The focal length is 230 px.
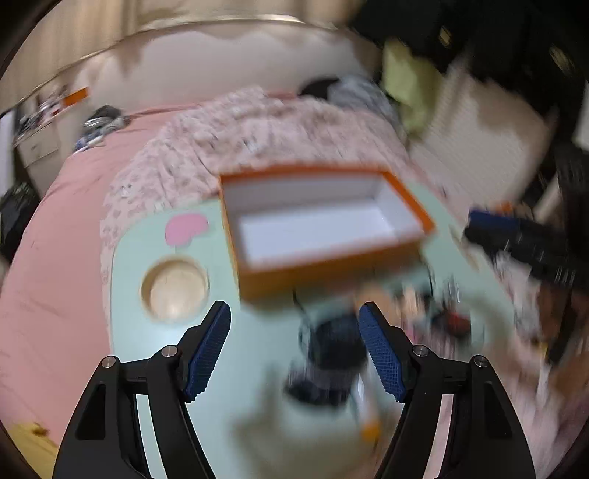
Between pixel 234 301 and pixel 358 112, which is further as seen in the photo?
pixel 358 112

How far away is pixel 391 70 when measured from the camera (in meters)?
0.81

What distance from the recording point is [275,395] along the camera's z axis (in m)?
0.17

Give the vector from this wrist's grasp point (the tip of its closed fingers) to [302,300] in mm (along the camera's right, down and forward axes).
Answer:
(10, 20, 98)

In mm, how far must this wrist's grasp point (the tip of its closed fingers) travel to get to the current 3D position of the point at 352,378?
88

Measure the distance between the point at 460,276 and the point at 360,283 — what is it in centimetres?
19.5

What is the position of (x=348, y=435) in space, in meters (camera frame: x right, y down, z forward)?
(0.050, 0.171, 0.148)

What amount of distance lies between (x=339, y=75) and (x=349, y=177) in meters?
1.33

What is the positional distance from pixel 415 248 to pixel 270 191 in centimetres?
19.6

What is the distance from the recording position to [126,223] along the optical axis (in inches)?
18.73

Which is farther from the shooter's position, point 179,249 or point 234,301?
point 179,249

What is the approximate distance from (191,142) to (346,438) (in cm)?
88.3

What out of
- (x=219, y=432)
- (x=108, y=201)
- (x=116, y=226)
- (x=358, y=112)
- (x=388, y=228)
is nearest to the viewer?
(x=219, y=432)

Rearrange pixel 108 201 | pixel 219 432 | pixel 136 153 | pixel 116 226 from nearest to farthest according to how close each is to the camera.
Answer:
pixel 219 432, pixel 116 226, pixel 108 201, pixel 136 153

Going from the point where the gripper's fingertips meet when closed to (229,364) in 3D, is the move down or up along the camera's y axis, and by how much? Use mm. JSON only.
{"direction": "down", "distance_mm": 69}

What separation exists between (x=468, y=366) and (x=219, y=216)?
0.947 ft

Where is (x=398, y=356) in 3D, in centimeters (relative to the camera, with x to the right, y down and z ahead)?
(3.8, 4.0, 6.9)

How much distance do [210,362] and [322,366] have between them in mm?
106

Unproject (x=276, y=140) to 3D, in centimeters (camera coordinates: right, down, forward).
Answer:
(-4.6, -29.9, 58.8)

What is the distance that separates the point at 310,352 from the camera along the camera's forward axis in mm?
170

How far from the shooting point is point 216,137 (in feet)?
2.11

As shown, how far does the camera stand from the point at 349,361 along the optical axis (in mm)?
155

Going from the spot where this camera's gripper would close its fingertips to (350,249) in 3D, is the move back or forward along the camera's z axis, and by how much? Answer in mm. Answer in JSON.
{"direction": "forward", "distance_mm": 62}

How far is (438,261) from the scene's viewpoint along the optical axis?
301 mm

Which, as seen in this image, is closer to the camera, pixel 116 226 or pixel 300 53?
pixel 116 226

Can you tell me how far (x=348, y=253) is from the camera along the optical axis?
0.19 meters

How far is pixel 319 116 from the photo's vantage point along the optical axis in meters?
0.89
